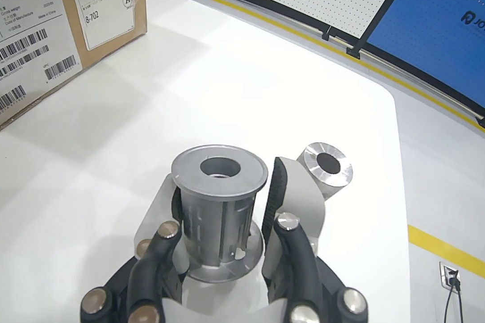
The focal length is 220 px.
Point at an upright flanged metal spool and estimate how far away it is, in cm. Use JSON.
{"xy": [219, 206], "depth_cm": 9.1}
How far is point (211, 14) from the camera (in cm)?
35.0
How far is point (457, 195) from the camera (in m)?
1.17
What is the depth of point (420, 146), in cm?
135.0
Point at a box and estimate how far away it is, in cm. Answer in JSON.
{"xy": [45, 18], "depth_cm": 15.6}
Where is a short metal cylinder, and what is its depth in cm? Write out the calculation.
Location: (328, 168)
Edge pixels: (311, 143), (342, 187)
Size in pixels = sqrt((342 - 311)^2 + (187 - 143)^2) = 54 px
True size: about 3.8 cm
Distance = focal length * true size / size in pixels = 220 * 3.8 / 54 = 15.5 cm
